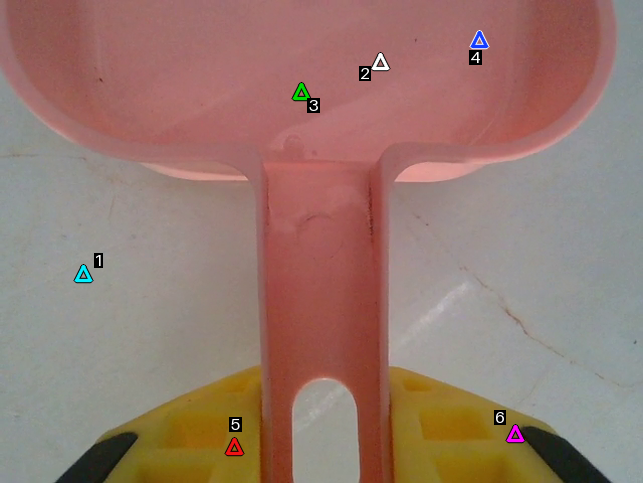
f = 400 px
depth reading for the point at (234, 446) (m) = 0.06
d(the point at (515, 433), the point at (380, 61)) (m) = 0.10
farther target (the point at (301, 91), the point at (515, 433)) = point at (301, 91)
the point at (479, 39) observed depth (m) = 0.12
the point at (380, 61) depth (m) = 0.12
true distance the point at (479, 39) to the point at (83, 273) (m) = 0.14
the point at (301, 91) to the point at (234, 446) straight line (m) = 0.09
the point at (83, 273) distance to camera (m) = 0.11
